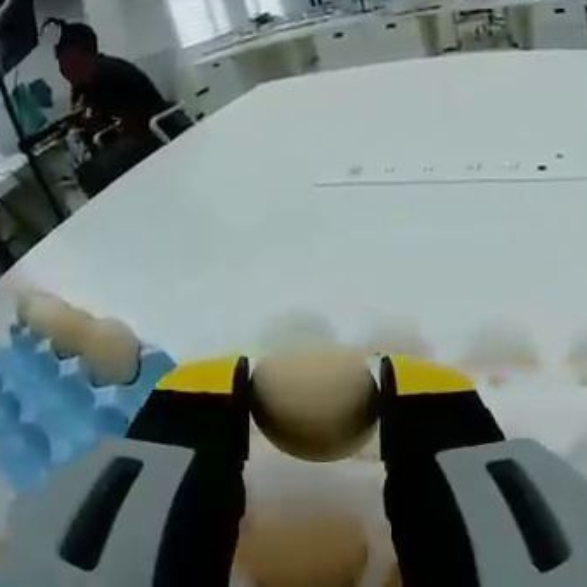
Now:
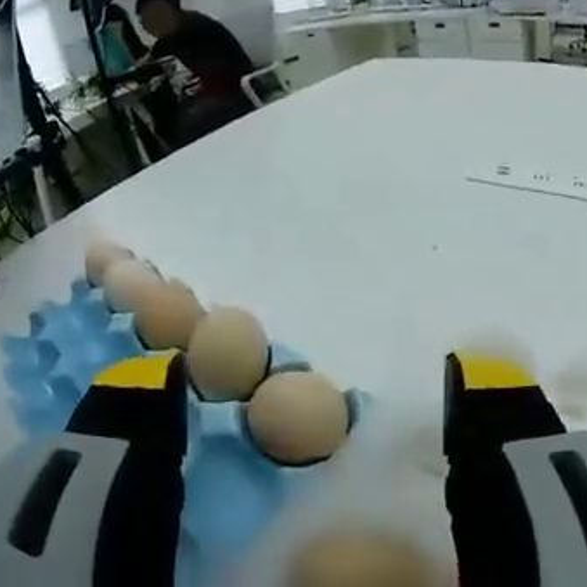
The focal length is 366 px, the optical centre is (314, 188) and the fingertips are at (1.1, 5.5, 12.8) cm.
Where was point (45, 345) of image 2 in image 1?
[7, 398]
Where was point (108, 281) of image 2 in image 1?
[51, 331]
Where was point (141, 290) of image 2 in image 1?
[81, 335]
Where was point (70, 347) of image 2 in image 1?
[29, 397]
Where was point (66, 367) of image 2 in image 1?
[30, 416]
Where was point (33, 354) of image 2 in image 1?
out of view
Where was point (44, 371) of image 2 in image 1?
[11, 422]
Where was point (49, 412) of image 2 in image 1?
[24, 460]
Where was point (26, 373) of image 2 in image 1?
out of view
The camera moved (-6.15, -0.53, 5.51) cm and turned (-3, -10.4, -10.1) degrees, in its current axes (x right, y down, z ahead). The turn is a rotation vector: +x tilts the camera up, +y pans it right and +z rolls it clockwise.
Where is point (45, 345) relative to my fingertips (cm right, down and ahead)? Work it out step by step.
Match in image 1: (7, 398)
Lens distortion: too large to triangulate
Depth ~ 17.9 cm
Right of the camera ~ -18.0 cm
Down from the camera ~ 10.5 cm
Offset = (right, down, depth) - fingertips = (-18.0, 10.5, 17.9) - (1.1, 5.5, 12.8) = (-19.1, 5.0, 5.1) cm
Is that point where the fingertips would close? no
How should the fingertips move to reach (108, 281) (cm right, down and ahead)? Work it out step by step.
Match in image 1: (51, 331)
Lens distortion: too large to triangulate
Depth ~ 21.7 cm
Right of the camera ~ -14.2 cm
Down from the camera ~ 6.4 cm
Offset = (right, down, depth) - fingertips = (-14.2, 6.4, 21.7) - (1.1, 5.5, 12.8) = (-15.3, 0.9, 8.9) cm
Is that point where the fingertips would close? no
